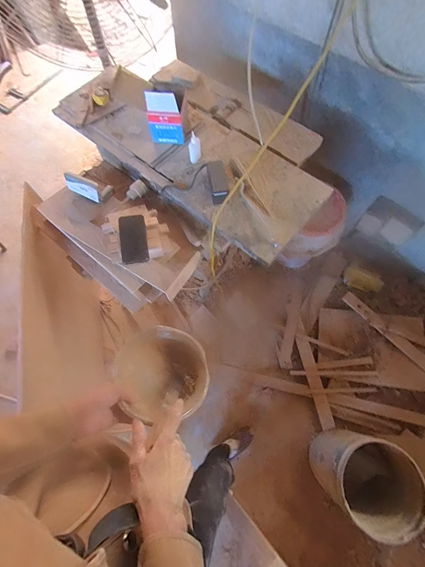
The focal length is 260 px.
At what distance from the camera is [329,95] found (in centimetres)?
104.9

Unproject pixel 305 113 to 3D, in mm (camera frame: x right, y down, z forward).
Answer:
(393, -720, 1154)

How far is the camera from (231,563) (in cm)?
105.8

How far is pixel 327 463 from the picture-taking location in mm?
1096

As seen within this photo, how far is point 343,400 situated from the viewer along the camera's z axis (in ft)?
4.12

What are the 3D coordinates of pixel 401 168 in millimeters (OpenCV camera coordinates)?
(765, -463, 1092)

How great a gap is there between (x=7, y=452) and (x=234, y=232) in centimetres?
67.0

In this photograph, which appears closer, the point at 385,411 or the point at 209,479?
the point at 209,479

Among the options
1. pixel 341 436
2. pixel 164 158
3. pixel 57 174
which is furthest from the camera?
pixel 57 174

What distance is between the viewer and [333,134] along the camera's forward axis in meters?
1.14

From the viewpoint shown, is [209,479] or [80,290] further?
[80,290]

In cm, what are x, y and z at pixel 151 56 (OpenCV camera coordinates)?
(-26.0, -95.5, 114.3)

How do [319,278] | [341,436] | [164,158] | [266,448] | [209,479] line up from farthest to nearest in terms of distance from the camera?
[319,278]
[266,448]
[341,436]
[164,158]
[209,479]

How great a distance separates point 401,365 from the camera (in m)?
1.25

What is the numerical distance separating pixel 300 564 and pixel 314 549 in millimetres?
85

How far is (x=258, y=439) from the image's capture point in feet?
4.32

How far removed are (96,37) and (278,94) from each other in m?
0.76

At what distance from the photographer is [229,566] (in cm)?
105.5

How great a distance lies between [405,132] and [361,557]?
163.2cm

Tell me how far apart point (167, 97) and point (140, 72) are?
61.5 cm

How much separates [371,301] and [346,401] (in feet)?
1.87

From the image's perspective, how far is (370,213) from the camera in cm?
130.0

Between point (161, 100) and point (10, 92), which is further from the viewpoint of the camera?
point (10, 92)
